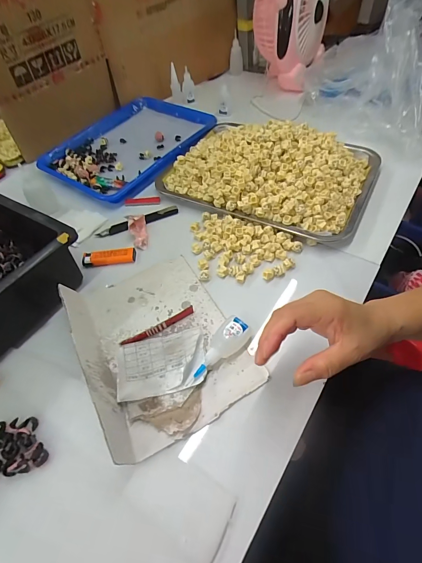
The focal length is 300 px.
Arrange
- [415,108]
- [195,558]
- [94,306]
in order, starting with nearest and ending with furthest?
[195,558]
[94,306]
[415,108]

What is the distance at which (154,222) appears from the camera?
1.713 ft

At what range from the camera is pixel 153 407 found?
1.089 feet

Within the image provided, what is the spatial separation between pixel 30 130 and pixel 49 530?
70.0cm

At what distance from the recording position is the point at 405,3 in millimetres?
484

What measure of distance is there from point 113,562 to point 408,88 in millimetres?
760

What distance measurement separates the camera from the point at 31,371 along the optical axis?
37.7 cm

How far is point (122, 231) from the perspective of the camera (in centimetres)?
51.4

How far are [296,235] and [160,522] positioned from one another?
1.255 ft

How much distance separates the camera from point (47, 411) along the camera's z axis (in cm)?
34.5

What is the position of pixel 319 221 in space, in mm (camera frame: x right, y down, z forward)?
(159, -87, 446)

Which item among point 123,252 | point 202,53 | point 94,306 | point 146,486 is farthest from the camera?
point 202,53

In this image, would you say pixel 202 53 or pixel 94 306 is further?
pixel 202 53

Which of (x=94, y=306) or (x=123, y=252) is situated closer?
(x=94, y=306)

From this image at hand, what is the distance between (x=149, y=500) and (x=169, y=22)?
922 mm

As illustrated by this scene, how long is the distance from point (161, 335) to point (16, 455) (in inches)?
7.60

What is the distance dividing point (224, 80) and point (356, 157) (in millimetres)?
536

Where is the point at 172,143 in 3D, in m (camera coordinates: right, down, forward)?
(-0.084, -0.300, 0.662)

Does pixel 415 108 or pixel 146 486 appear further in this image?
pixel 415 108

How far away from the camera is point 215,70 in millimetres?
887

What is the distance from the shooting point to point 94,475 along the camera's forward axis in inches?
11.96

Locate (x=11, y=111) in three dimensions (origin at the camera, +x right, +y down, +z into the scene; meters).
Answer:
(-0.391, -0.334, 0.596)

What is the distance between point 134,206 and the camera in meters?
0.562
